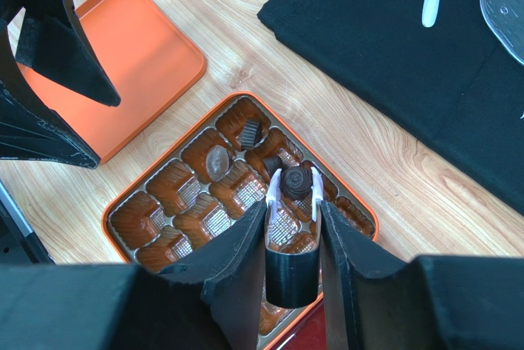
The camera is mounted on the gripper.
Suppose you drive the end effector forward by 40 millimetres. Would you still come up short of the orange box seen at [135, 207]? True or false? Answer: True
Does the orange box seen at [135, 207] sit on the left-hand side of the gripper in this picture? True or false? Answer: True
